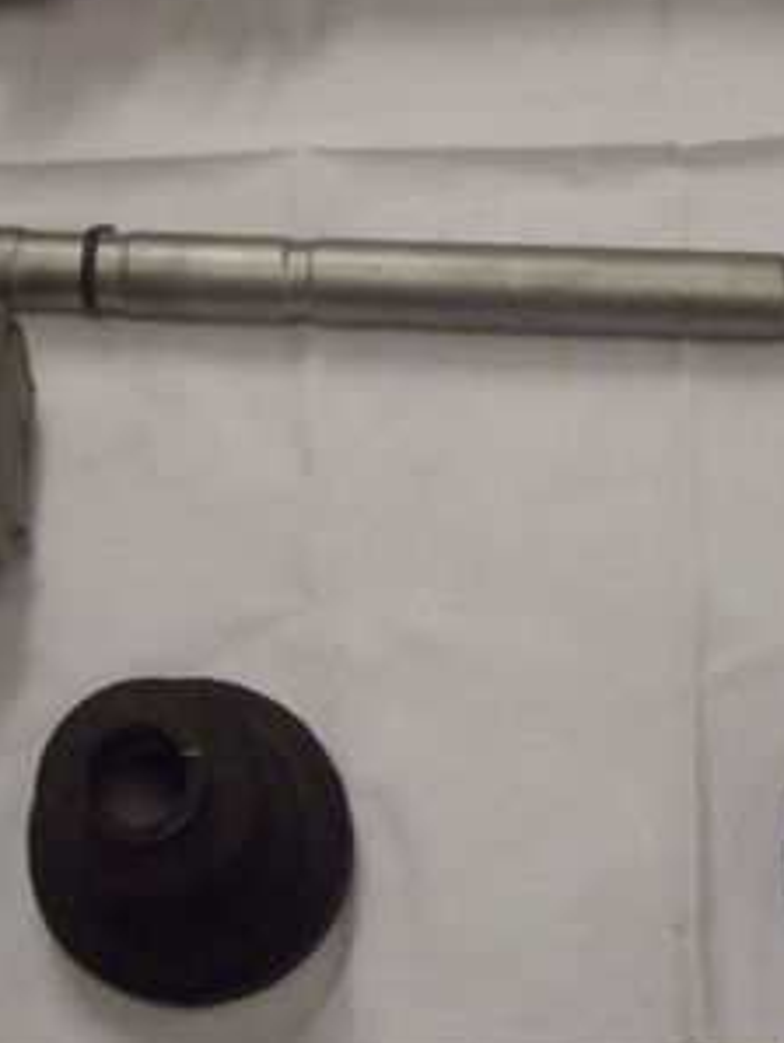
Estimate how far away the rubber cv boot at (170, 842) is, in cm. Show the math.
Edges: (191, 676), (191, 1009)
Actual span: about 8.8 cm
Span in pixels = 1009 - 676 = 333 px
Focal length: about 2460 px
Distance = focal length * actual span / span in pixels = 2460 * 8.8 / 333 = 65.0 cm
